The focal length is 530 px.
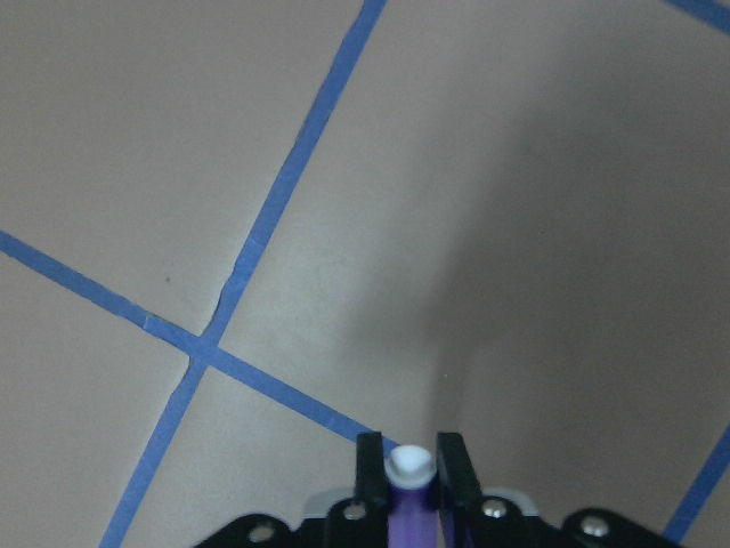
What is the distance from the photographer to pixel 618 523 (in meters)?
0.10

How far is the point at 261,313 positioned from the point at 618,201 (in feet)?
0.57

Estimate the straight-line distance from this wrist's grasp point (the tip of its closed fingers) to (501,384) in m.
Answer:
0.10

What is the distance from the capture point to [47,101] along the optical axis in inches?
10.05

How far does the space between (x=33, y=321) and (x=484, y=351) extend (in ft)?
0.74

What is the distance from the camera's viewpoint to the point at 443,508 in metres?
0.11

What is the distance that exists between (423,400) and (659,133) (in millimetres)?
163

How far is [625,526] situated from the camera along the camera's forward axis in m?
0.10

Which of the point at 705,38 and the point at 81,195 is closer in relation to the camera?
the point at 705,38

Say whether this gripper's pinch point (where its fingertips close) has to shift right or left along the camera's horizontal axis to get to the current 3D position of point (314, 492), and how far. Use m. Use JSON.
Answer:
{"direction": "left", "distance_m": 0.039}

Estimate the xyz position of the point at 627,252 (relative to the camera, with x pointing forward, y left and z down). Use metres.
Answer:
(0.242, -0.119, -0.011)

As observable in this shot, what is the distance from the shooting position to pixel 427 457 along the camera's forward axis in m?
0.14

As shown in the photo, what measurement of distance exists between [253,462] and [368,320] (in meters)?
0.09

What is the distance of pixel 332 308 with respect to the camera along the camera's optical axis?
0.837 feet

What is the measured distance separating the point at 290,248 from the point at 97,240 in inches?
3.78

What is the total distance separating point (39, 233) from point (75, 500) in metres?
0.14

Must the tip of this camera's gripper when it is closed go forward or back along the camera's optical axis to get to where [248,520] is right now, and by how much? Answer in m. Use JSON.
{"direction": "back", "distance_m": 0.052}

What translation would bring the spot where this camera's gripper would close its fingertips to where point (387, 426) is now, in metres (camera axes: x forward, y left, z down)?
(0.098, 0.003, 0.016)

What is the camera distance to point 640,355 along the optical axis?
246 millimetres

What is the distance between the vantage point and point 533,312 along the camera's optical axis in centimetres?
24.8

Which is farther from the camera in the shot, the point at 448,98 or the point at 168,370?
the point at 168,370

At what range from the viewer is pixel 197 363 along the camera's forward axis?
0.26m

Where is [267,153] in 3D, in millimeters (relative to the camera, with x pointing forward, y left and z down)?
(250, 48, -58)

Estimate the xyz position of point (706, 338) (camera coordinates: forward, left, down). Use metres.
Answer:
(0.243, -0.156, 0.029)
